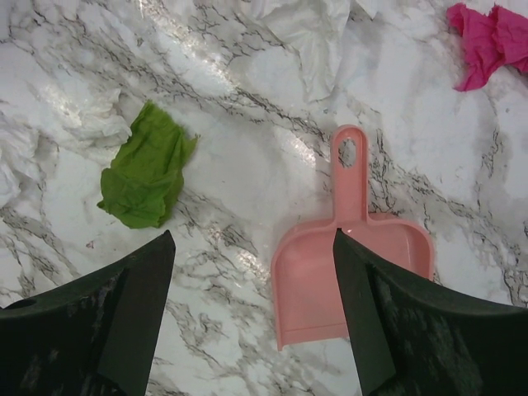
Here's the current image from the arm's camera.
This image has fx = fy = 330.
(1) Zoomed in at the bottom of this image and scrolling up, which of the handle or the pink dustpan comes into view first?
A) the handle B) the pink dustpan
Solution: B
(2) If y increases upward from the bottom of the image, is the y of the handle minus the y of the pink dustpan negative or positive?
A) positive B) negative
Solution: A
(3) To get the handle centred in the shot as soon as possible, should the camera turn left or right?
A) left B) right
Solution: B
